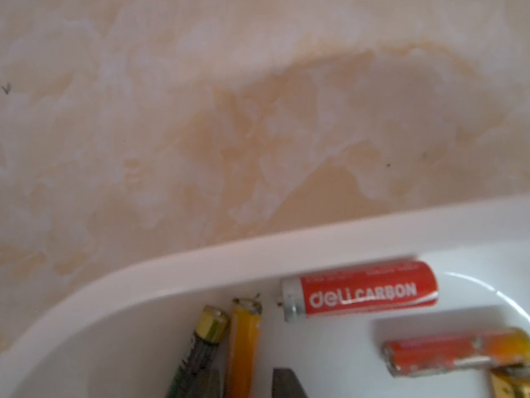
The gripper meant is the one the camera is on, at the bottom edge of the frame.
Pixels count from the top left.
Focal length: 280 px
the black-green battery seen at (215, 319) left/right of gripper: left
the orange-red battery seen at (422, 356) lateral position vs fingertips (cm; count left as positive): -5.9
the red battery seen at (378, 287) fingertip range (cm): 5.4
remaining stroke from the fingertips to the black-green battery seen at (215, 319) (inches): 0.6
